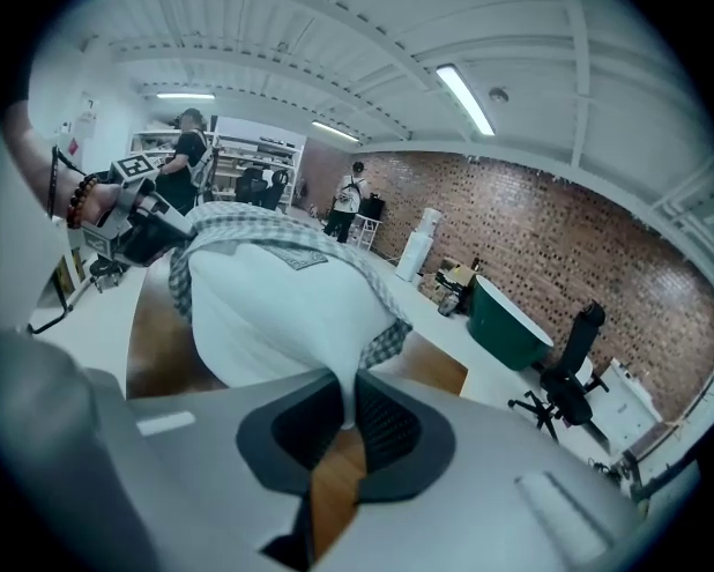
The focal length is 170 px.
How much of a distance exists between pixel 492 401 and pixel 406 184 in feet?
13.541

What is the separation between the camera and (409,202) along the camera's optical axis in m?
3.537

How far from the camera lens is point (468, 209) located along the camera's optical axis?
2.600 metres

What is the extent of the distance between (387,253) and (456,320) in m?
2.218

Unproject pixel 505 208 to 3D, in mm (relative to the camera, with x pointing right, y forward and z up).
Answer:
(2338, 2137, 1207)

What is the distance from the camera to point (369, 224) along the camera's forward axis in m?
4.202

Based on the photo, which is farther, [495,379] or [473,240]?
[473,240]

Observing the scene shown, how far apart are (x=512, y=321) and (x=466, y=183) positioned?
2448mm

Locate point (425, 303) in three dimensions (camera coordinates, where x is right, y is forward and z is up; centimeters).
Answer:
(105.5, 258.9, -26.8)

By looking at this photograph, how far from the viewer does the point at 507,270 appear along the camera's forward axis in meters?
2.184

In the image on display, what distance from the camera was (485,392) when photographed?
1.261 metres

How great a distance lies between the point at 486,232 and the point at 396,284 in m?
1.734

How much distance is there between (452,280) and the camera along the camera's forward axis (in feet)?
8.165

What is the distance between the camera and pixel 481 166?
2.330m

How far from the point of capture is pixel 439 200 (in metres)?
2.999

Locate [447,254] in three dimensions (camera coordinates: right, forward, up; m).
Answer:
(1.632, 2.930, 0.558)

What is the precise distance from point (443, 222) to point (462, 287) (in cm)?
135.2

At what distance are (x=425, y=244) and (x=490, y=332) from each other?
1741 mm

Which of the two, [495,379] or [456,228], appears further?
[456,228]

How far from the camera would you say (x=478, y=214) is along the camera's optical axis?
2470mm
